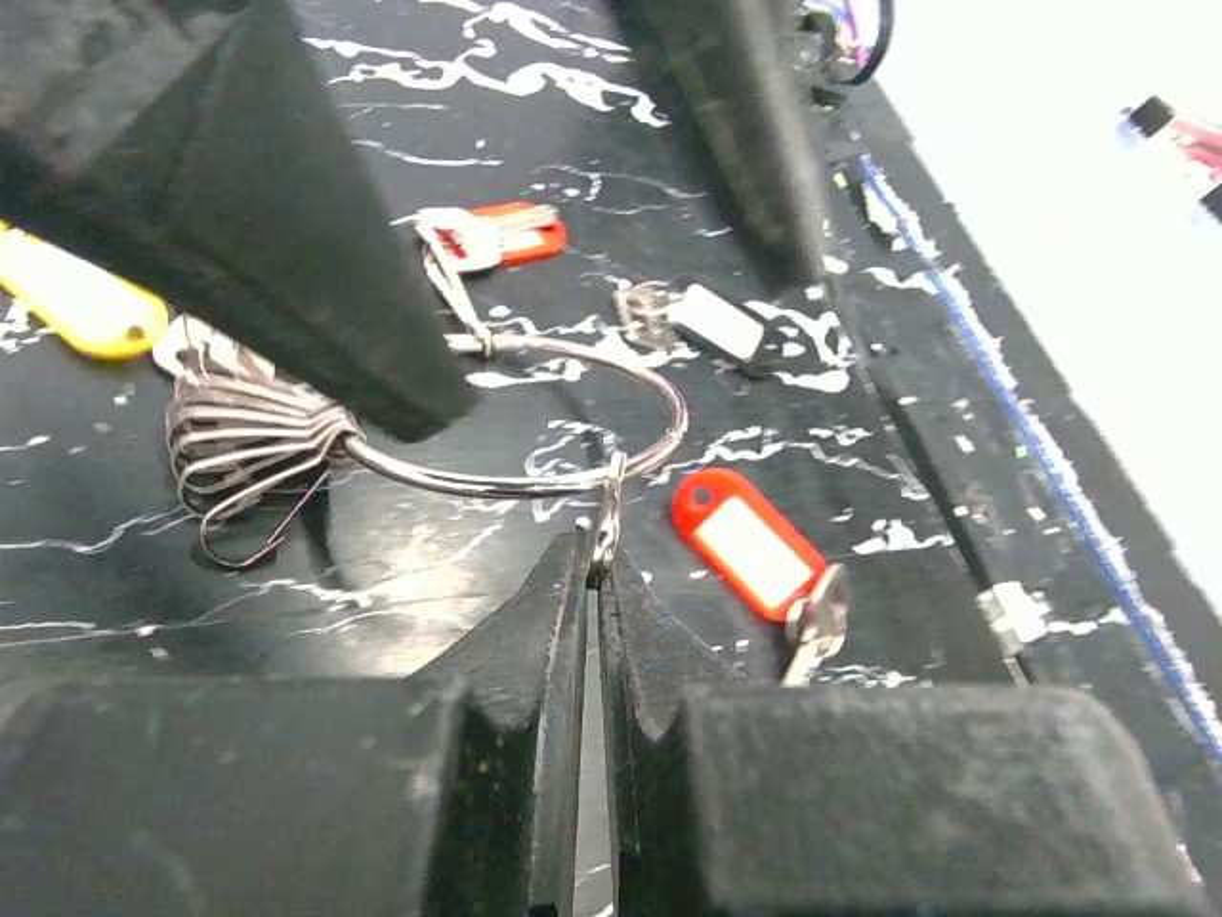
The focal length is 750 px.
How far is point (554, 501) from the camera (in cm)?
19.7
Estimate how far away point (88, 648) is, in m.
0.137
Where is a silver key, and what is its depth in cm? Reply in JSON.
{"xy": [816, 625], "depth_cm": 19.9}
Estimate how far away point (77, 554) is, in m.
0.145
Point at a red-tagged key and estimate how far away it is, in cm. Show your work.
Pixel: (736, 530)
Opposite edges: (684, 479), (801, 596)
Size in the image = sqrt((801 - 684)**2 + (596 - 479)**2) = 165 px
True size ~ 4.5 cm
Depth = focal length * true size / size in the image = 750 * 4.5 / 165 = 20.5 cm
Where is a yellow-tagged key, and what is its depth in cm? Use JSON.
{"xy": [104, 316], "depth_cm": 17.0}
